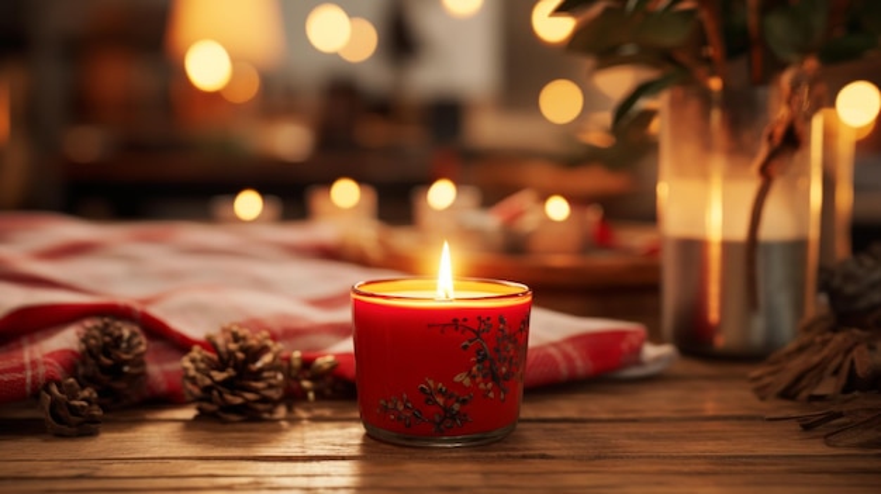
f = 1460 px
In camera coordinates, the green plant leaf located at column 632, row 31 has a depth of 86.4 cm.
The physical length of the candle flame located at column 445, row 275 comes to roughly 2.8 cm.
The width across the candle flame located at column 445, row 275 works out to 0.7 cm.
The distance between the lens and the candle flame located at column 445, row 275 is 72.3 cm.
